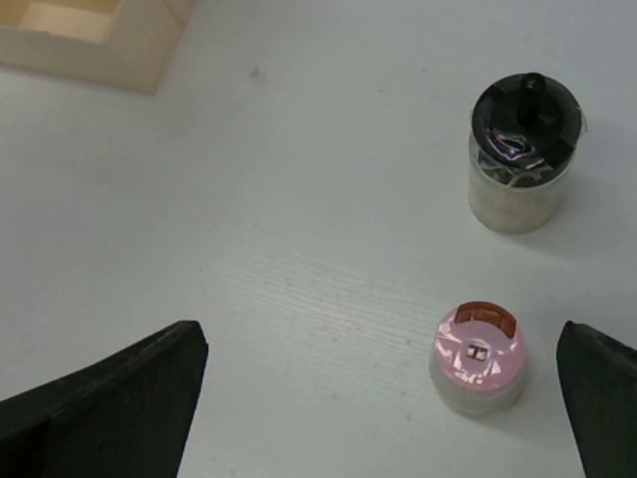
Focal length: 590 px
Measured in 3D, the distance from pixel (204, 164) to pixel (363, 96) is 139 mm.
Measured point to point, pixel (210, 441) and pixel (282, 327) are 92 mm apart.
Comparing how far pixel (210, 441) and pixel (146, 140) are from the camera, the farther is pixel (146, 140).
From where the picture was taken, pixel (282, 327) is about 430 mm away.
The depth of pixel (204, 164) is 489 mm.
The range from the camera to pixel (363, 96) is 474 mm.
